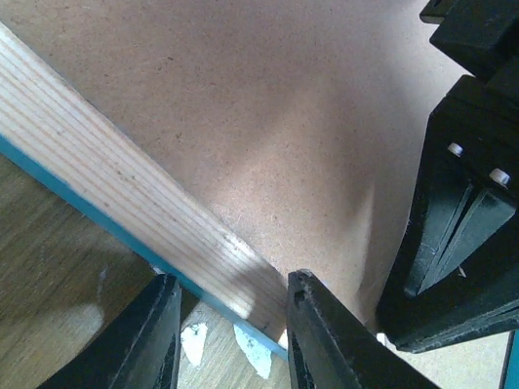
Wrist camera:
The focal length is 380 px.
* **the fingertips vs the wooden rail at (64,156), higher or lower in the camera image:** lower
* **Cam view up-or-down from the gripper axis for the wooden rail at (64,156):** up
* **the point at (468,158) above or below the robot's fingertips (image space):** above
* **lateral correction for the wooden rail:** left
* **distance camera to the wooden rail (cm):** 7
